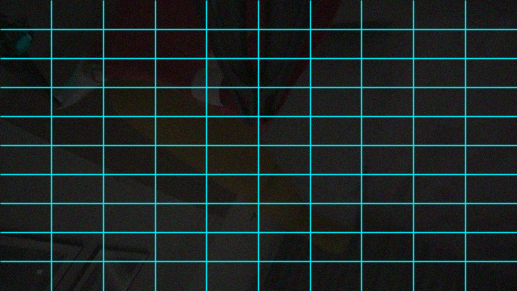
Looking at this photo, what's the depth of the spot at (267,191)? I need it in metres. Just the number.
1.62
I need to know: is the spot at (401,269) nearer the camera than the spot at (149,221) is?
no
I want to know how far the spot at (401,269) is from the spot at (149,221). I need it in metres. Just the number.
3.24
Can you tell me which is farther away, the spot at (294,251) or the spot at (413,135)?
spot at (294,251)
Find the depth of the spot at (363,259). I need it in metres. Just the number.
2.84
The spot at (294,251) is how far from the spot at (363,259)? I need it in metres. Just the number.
1.03
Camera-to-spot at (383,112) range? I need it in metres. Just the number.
1.01
